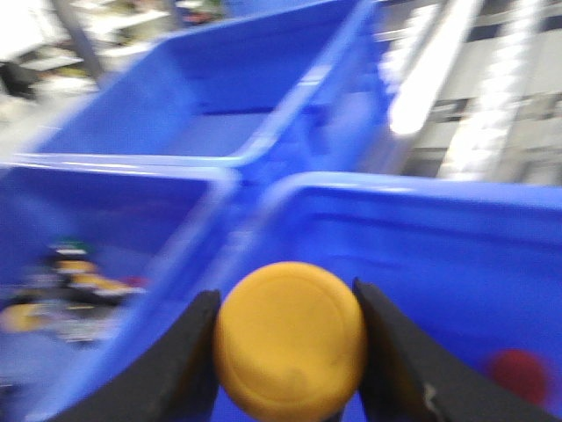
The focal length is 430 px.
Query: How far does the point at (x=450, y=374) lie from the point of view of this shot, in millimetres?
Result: 73 millimetres
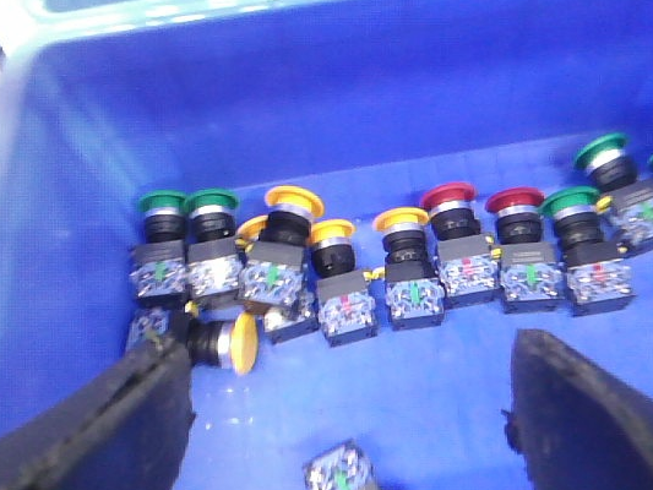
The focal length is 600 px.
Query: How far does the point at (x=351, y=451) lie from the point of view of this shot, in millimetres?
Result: 336 millimetres
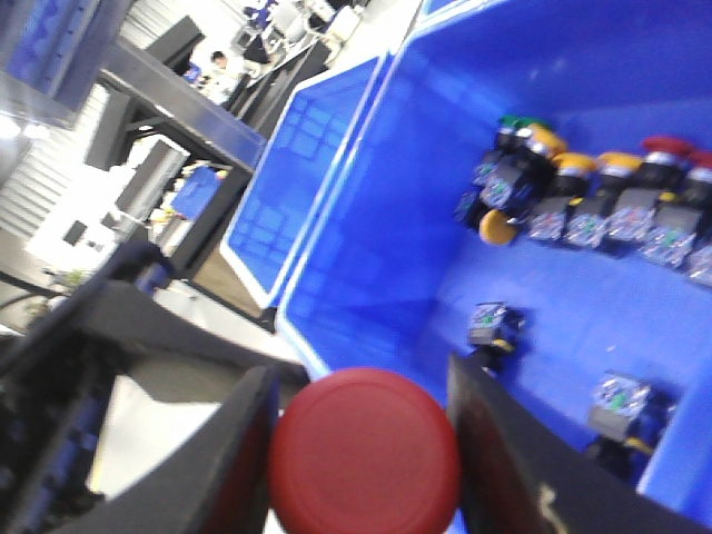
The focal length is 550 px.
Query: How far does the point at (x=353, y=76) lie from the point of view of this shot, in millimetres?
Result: 727 millimetres
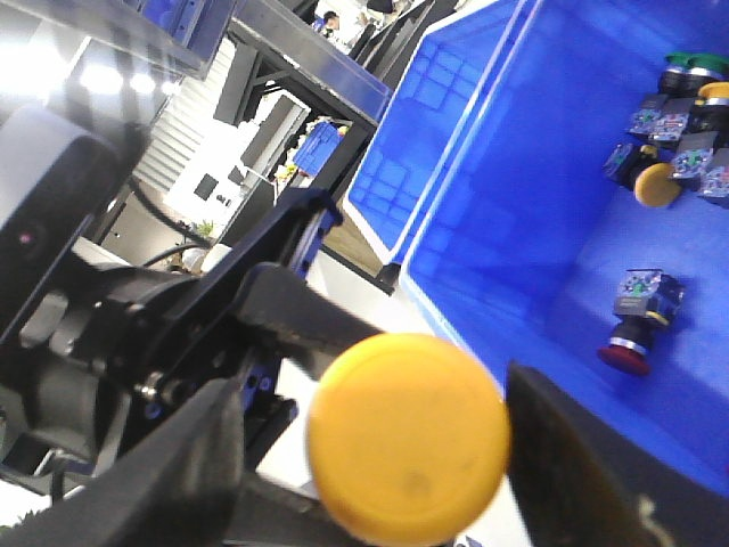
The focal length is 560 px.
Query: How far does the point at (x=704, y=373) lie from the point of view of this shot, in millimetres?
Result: 389 millimetres
